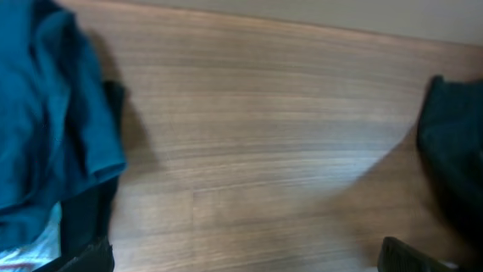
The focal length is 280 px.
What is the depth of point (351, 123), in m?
0.473
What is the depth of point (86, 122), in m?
0.285
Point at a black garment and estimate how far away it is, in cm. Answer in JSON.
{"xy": [469, 124], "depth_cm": 53.5}
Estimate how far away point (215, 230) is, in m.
0.373
